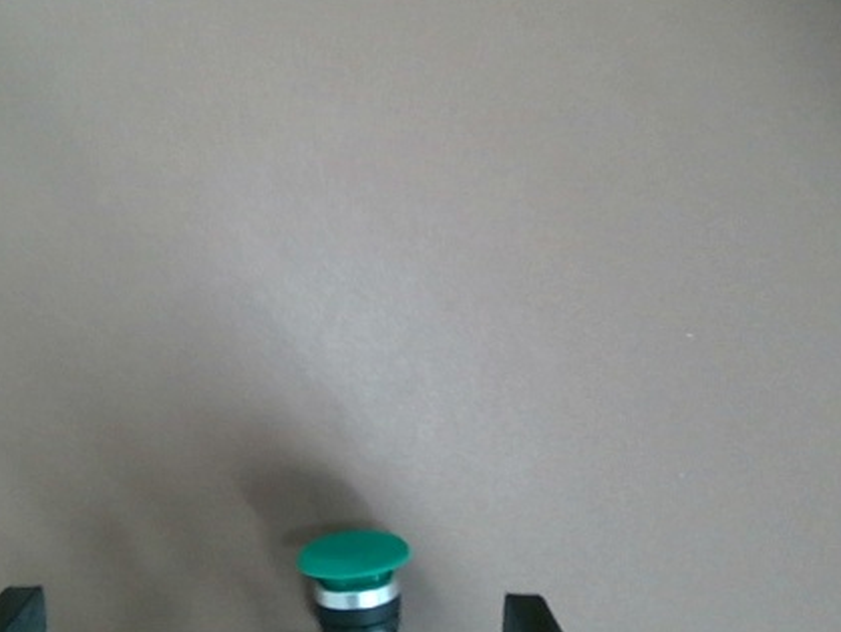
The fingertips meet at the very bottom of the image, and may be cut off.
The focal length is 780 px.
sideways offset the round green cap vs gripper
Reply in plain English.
Seen from the wrist camera, the round green cap is offset from the fingertips by 18 mm to the right.

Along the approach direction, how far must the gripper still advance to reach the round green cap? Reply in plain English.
Counting only the direction the gripper points, the round green cap is ahead of the jaw tips by 90 mm.

